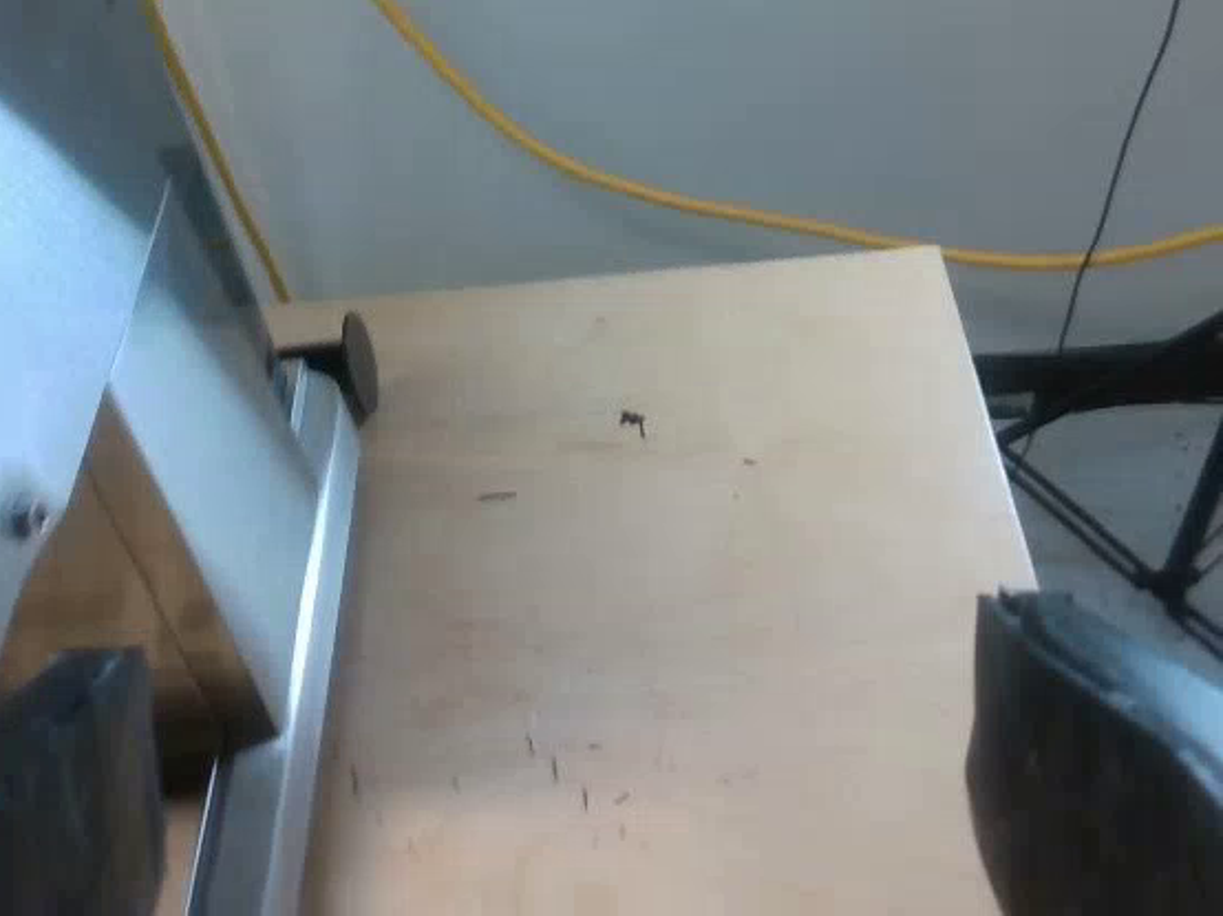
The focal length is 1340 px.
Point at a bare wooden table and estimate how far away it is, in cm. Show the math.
Location: (692, 586)
Edge pixels: (356, 583), (1032, 583)
Apparent size = 1032 - 356 = 676 px
Actual size: about 28.1 cm
Depth = focal length * actual size / apparent size = 1340 * 28.1 / 676 = 55.7 cm
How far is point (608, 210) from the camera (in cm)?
114.9
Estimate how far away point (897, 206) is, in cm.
113.2
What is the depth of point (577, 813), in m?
0.505
